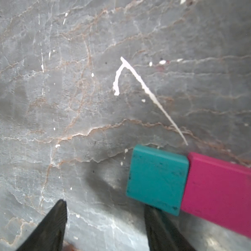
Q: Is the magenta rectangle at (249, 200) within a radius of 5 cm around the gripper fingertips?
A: No.
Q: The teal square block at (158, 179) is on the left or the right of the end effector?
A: Right.
